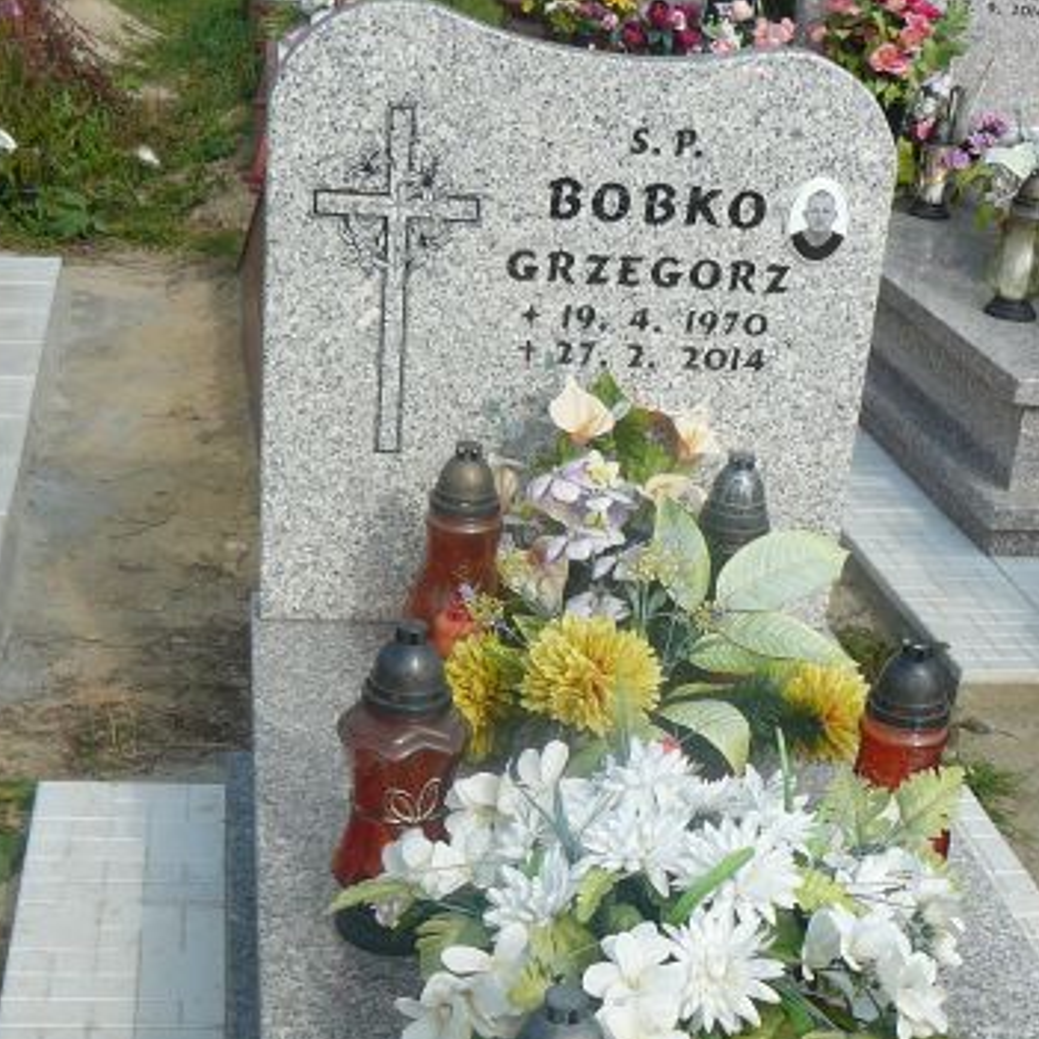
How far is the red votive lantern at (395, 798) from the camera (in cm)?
204.8
